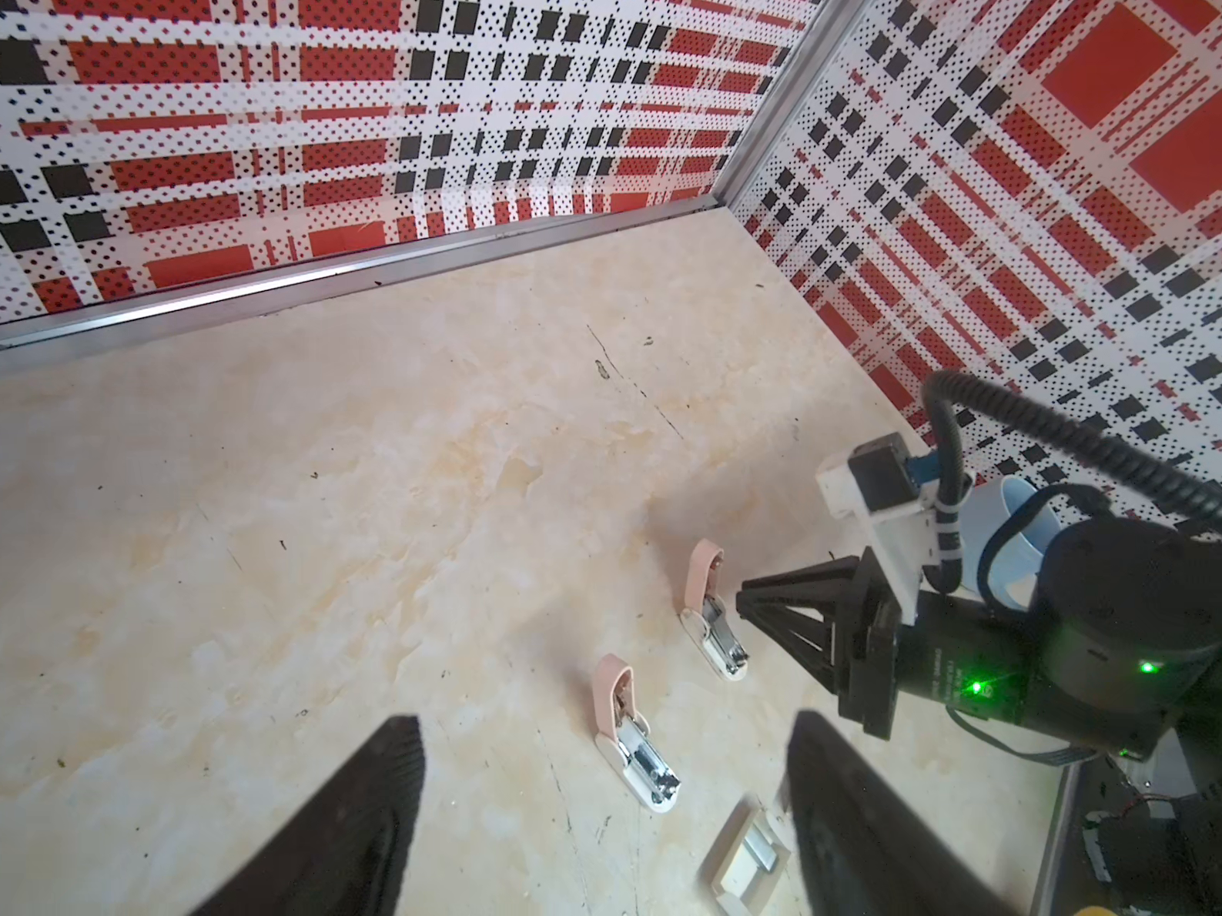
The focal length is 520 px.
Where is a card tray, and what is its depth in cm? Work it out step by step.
Location: (725, 856)
Edges: (715, 840), (779, 877)
Size in pixels = √((779 − 715)² + (877 − 840)²) = 74 px
True size ≈ 4.9 cm
Distance from the camera = focal length × true size / size in pixels = 520 × 4.9 / 74 = 34.4 cm
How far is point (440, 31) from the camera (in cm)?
38.6
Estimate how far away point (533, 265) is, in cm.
54.0
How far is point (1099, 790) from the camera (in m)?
0.51
